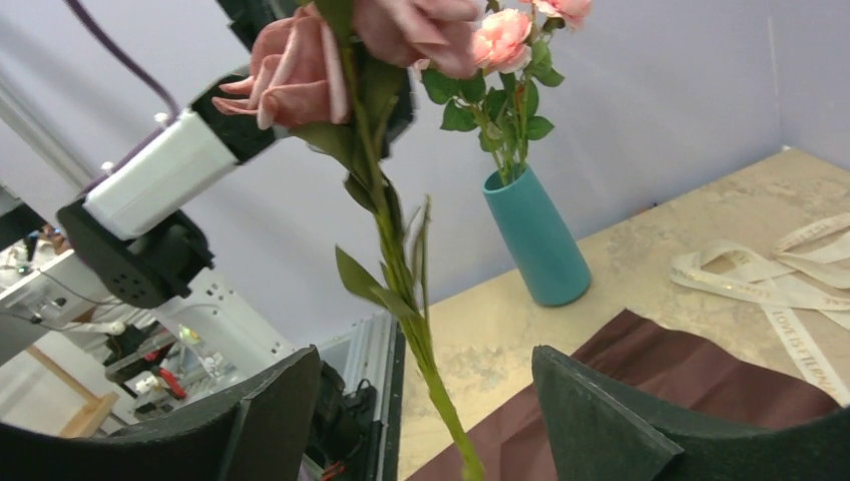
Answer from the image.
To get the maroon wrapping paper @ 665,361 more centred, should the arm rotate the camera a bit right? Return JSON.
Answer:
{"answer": "yes"}
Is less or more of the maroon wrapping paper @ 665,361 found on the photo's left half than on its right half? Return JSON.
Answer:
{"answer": "less"}
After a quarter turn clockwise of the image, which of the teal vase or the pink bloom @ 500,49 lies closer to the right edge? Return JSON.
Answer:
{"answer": "the pink bloom"}
